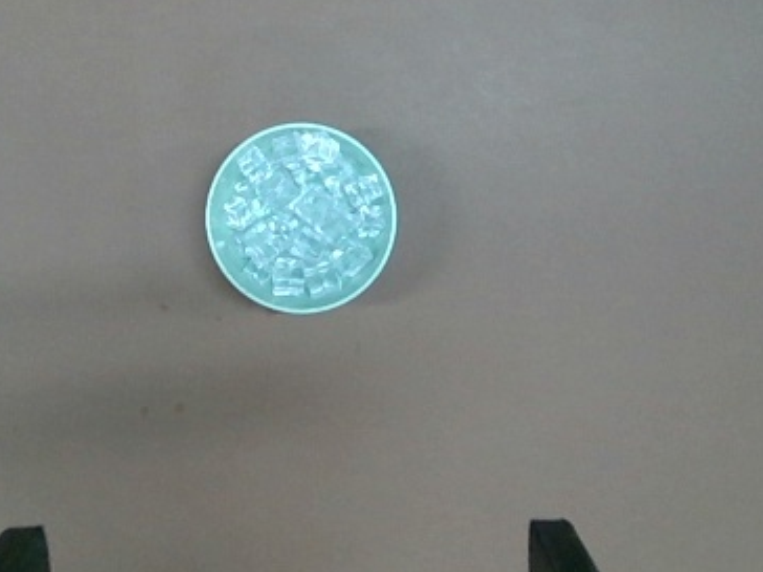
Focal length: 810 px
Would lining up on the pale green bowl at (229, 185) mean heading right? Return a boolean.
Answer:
false
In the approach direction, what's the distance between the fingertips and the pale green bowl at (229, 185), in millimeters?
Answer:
roughly 424 mm
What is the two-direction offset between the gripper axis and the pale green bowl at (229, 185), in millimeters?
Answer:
left by 67 mm / up by 52 mm
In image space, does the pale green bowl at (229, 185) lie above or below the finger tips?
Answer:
above
